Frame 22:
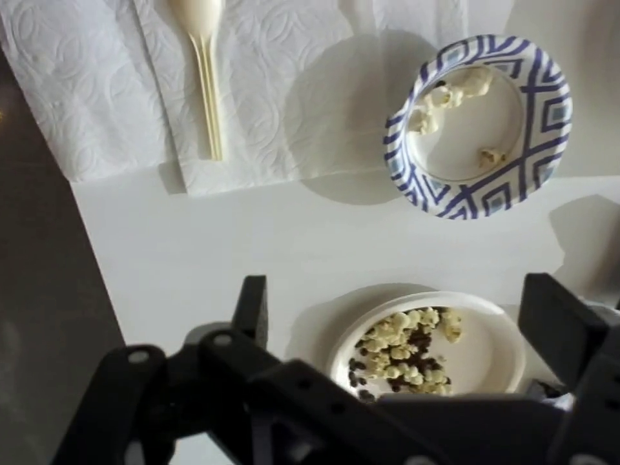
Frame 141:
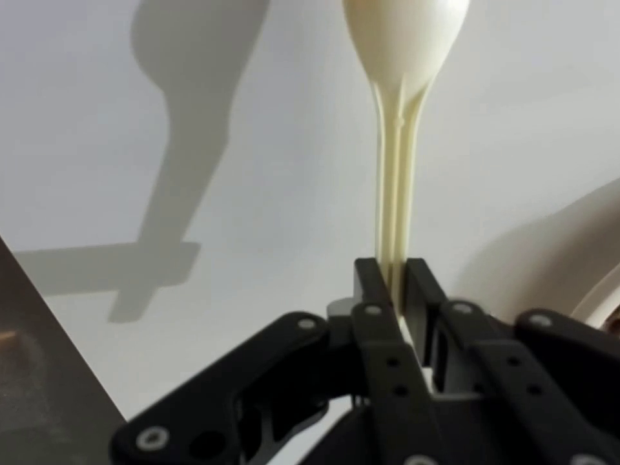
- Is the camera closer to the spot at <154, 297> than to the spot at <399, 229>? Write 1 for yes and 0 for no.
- 0
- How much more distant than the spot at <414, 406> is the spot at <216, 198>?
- 10.5 cm farther.
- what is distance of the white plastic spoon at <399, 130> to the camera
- It's about 14.5 cm away.
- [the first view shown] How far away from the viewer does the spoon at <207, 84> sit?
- Approximately 38.0 cm.
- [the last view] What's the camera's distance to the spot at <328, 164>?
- 18.4 cm.
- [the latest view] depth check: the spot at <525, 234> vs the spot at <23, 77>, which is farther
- The farther one is the spot at <525, 234>.
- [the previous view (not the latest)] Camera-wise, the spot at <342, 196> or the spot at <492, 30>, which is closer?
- Going with the spot at <492, 30>.
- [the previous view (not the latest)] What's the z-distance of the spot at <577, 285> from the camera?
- Depth: 50.2 cm.
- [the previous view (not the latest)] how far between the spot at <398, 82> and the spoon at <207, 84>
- That's roughly 15.5 cm.
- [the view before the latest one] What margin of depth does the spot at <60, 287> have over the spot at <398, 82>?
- 97.8 cm.
